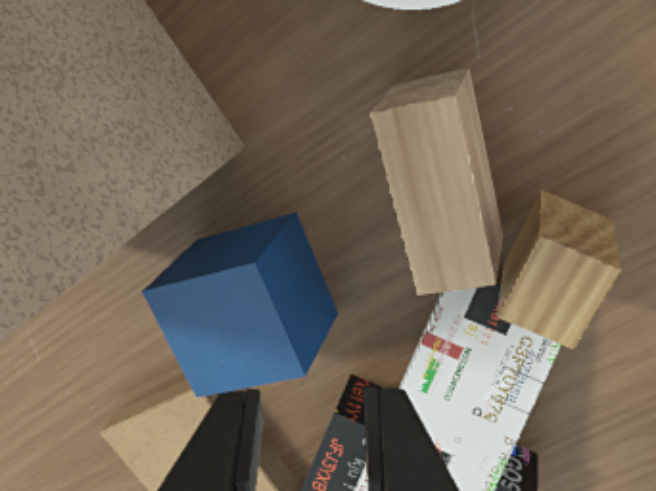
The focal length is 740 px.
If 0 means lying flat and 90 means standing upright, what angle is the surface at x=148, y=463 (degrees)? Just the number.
0
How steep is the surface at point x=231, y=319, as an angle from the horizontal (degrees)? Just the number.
0
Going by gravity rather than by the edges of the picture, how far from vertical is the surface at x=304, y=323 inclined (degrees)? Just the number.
0
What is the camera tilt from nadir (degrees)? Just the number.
29
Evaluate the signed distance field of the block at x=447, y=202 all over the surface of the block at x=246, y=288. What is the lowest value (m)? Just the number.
0.044
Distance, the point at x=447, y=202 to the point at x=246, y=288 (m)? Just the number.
0.070
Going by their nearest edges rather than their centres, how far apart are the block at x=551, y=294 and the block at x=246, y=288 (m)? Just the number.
0.066
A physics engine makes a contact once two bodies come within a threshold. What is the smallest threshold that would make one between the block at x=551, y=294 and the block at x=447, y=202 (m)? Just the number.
0.004
